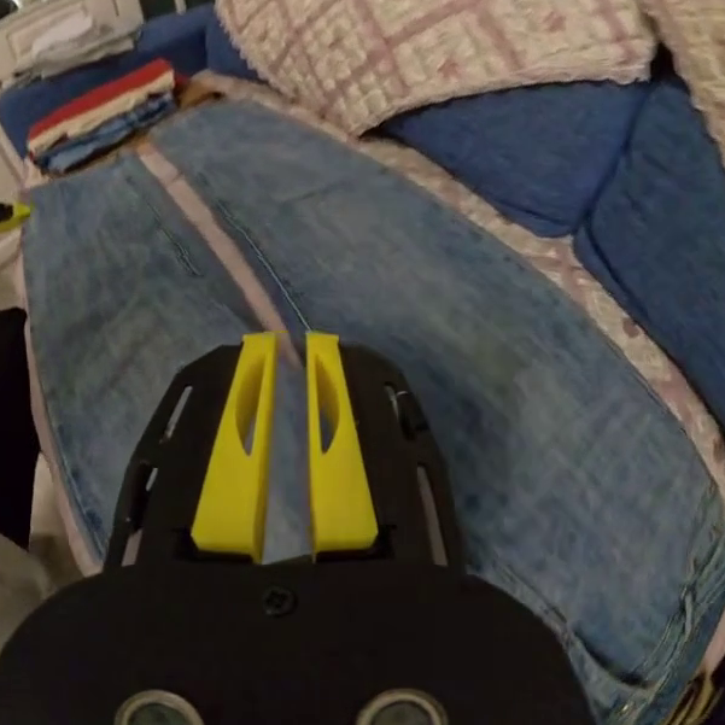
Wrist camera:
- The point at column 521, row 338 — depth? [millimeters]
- ~363 mm
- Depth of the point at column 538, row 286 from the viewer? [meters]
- ~0.403 m
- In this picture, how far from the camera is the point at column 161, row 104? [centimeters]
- ~52.5 cm
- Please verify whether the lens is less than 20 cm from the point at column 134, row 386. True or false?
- false
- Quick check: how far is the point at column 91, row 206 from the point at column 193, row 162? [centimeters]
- ~19.8 cm
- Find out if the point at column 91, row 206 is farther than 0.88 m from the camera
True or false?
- false
